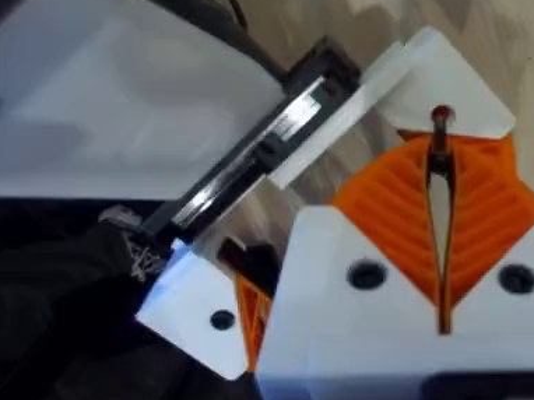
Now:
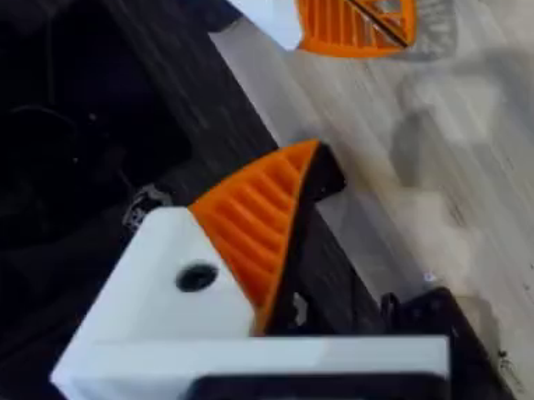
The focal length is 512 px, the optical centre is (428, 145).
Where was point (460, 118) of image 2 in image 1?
hidden
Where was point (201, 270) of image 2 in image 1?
on the gripper
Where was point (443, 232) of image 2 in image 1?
hidden
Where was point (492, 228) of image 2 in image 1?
hidden
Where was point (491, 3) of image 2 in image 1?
hidden
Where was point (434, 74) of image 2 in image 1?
hidden
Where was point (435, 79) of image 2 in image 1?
hidden
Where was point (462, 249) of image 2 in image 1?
hidden
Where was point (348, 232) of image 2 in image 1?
hidden
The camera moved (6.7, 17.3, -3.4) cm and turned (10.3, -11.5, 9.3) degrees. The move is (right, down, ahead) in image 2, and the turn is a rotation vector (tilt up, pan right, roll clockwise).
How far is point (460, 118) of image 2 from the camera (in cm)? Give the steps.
Same point in image 1: hidden, so can't triangulate
Depth by eye ≈ 43.0 cm
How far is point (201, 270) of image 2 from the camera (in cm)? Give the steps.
Same point in image 1: it moves with the camera, so can't triangulate
Depth by eye ≈ 12.0 cm
